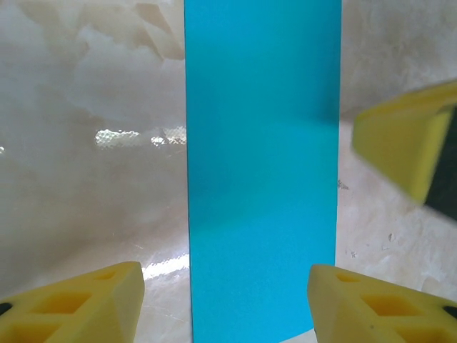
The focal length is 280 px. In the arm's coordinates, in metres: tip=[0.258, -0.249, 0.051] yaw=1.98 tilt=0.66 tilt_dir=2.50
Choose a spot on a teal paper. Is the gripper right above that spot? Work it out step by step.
Teal paper: pixel (262, 58)
Going straight down, the gripper lands at: (178, 240)
Offset right in the picture ≈ 0.044 m
Offset up in the picture ≈ 0.082 m
Picture right, in the arm's axes = (cos(yaw), sin(yaw)) = (cos(1.98), sin(1.98)) = (-0.398, 0.917)
Picture up, in the arm's axes = (-sin(yaw), cos(yaw)) = (-0.917, -0.398)
Move = offset right × picture right + offset up × picture up = 0.044 × (-0.398, 0.917) + 0.082 × (-0.917, -0.398) = (-0.093, 0.008) m
Target = tip + move = (0.258, -0.249) + (-0.093, 0.008) = (0.165, -0.241) m
Distance to move = √((-0.093)² + 0.008²) = 0.093 m
Lined up (within 0.02 m)? 0.093 ≥ 0.02, so no
